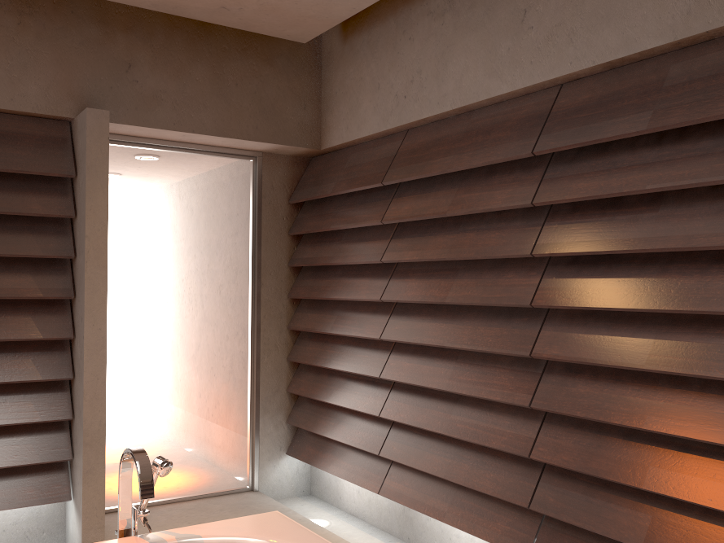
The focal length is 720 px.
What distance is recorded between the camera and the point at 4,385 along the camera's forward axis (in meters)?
3.27

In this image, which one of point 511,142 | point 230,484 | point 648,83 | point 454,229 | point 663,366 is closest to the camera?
point 663,366

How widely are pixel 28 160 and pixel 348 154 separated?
64.6 inches

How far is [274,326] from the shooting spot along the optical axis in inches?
169

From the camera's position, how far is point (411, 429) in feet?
11.2

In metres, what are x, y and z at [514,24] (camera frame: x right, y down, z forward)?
(0.61, -0.99, 2.92)

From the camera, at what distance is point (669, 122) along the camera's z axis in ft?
7.37

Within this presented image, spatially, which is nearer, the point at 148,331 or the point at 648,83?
the point at 648,83

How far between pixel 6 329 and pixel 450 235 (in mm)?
2031

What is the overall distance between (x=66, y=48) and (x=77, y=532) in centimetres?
226

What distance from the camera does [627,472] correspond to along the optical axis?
7.71 ft

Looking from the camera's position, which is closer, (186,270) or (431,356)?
(431,356)

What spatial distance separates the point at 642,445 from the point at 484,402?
77cm

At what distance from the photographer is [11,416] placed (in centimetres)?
322

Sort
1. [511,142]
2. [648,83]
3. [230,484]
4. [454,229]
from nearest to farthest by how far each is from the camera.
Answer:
[648,83] < [511,142] < [454,229] < [230,484]

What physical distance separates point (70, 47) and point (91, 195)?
2.53 feet

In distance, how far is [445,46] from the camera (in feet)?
10.7

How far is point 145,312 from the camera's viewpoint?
3903 mm

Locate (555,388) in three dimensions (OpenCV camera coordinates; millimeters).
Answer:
(709, 429, 2643)

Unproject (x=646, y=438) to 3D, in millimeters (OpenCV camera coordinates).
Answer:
(932, 548, 2369)

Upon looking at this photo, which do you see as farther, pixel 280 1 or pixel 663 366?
pixel 280 1

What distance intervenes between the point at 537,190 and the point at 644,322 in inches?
25.5

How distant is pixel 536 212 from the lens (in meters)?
2.81
